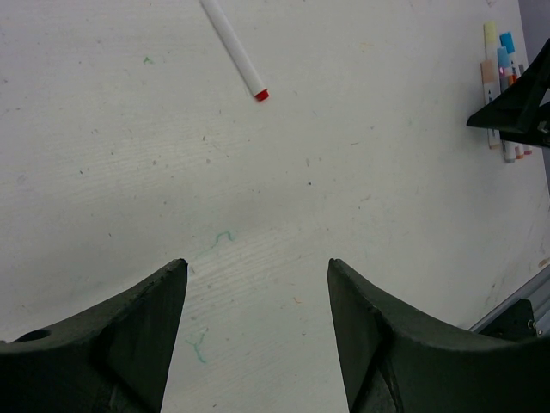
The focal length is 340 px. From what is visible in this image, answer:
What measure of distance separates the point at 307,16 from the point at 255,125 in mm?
125

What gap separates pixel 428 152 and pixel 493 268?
206 millimetres

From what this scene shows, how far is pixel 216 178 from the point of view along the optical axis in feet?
0.902

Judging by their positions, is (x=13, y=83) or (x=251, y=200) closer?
(x=13, y=83)

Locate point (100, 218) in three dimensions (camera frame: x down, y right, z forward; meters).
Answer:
(0.006, -0.126, 0.233)

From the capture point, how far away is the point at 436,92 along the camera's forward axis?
1.358 ft

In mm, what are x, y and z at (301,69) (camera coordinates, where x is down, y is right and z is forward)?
(-132, 20, 317)

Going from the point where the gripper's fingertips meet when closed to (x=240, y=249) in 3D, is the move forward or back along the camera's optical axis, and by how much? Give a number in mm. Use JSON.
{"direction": "forward", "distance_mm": 136}

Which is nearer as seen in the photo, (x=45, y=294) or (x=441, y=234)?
(x=45, y=294)

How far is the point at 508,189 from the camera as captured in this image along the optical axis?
49.2 cm

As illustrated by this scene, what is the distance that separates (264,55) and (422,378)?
0.963ft

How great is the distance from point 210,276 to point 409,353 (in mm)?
224

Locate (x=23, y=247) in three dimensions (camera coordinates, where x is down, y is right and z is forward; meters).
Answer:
(0.024, -0.164, 0.211)

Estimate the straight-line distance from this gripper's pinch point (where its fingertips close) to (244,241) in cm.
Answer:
14.0

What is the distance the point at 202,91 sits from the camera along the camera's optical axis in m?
0.270

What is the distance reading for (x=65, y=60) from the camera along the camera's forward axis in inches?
8.82

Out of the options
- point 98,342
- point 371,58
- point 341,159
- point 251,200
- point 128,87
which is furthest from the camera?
point 371,58

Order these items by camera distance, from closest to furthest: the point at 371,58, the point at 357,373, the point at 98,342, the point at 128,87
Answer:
the point at 98,342
the point at 357,373
the point at 128,87
the point at 371,58

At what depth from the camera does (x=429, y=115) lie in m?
0.407

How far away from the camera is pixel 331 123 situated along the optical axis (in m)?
0.334

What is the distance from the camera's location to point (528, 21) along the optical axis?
54.1 centimetres

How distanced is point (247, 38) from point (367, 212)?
20.5cm

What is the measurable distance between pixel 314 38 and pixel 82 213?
10.20 inches

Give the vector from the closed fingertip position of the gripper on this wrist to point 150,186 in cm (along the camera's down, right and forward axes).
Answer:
(-4.1, -8.9, 10.1)

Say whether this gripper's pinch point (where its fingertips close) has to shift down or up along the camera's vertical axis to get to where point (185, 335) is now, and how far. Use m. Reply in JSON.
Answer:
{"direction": "down", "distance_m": 0.074}

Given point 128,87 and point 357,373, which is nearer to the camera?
point 357,373

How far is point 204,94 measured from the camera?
10.66 inches
